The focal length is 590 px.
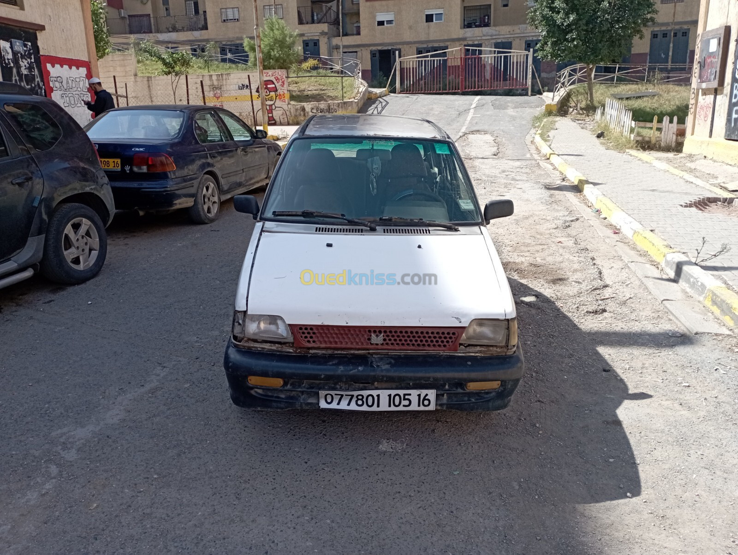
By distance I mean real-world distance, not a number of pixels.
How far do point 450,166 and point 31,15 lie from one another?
40.5ft

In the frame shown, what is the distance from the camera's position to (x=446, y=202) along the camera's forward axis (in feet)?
13.8

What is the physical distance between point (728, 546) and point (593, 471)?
688mm

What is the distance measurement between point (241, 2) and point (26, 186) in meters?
44.5

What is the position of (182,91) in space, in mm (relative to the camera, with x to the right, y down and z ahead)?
(-8056, -8036, 25688)

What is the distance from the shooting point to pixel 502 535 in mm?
2695

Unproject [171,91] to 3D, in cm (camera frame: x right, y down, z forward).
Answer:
(-858, -810, 2581)

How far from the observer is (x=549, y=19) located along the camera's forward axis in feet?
77.6

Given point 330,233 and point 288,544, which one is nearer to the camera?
point 288,544

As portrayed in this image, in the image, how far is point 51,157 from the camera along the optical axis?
562 cm

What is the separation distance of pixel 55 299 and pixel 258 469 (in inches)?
137

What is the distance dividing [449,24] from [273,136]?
29.0m

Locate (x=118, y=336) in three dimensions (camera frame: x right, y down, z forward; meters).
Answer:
(-2.01, 0.47, 4.76)

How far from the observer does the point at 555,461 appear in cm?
326

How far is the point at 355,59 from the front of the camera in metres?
42.2

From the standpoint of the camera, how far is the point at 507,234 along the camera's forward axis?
7785 millimetres

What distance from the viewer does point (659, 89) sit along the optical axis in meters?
29.5

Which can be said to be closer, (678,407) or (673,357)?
(678,407)

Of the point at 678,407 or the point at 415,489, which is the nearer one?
the point at 415,489

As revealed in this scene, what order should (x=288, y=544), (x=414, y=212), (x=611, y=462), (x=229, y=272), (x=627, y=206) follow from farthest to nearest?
1. (x=627, y=206)
2. (x=229, y=272)
3. (x=414, y=212)
4. (x=611, y=462)
5. (x=288, y=544)

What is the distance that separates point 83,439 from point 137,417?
320 millimetres

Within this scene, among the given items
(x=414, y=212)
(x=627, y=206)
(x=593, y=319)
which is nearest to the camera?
(x=414, y=212)

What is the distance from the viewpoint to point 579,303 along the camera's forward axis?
5.53m
